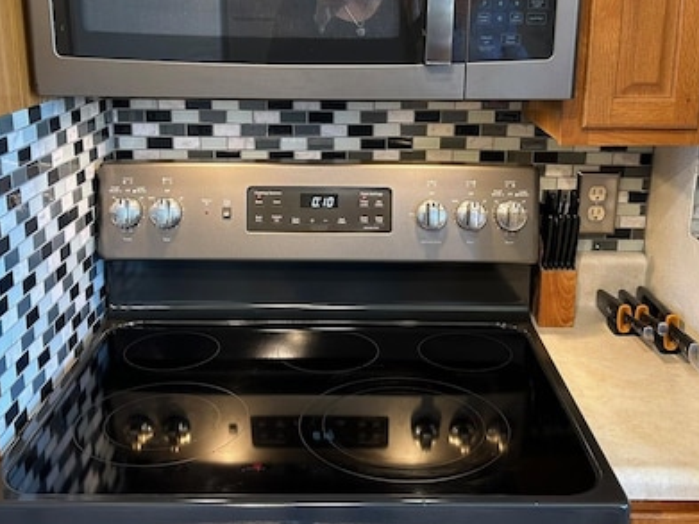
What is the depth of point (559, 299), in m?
1.598
